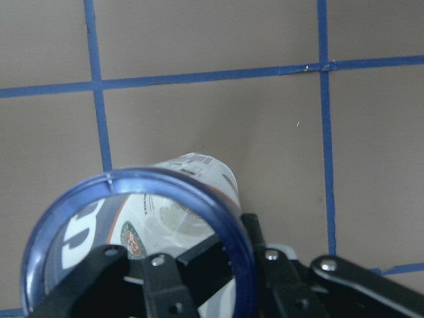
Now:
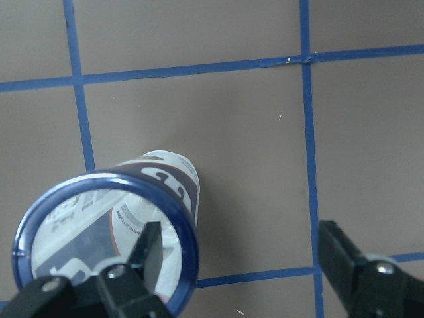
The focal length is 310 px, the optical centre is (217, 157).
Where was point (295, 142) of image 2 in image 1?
[313, 149]
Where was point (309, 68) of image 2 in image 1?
[326, 76]
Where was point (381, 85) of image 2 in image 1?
[398, 93]
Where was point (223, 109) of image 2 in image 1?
[242, 116]
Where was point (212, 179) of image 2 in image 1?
hidden
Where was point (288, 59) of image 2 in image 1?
[306, 67]
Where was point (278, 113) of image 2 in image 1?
[296, 120]
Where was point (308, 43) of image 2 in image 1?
[326, 51]
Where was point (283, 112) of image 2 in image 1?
[301, 119]
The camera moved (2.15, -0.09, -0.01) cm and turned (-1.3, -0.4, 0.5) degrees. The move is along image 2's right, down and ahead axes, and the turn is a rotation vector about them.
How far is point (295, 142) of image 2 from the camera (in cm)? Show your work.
In image 1: (313, 149)
Lens distortion: small
Corrected for the turn = (313, 149) rotated by (1.3, 0.4, -0.5) degrees = (315, 141)
Disparity in x = 315 - 295 = 20 px
Pixels from centre = 315 - 217 = 98 px
Depth = (focal length × move right - pixels from centre × move ahead) / disparity = (310 × 2.15 - 98 × (-0.01)) / 20 = (666.5 - (-0.98)) / 20 = 667.48 / 20 = 33.4 cm
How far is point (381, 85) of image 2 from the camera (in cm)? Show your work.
In image 1: (398, 93)
Lens distortion: small
Corrected for the turn = (398, 93) rotated by (1.3, 0.4, -0.5) degrees = (401, 84)
Disparity in x = 401 - 381 = 20 px
Pixels from centre = 401 - 217 = 184 px
Depth = (focal length × move right - pixels from centre × move ahead) / disparity = (310 × 2.15 - 184 × (-0.01)) / 20 = (666.5 - (-1.84)) / 20 = 668.34 / 20 = 33.4 cm
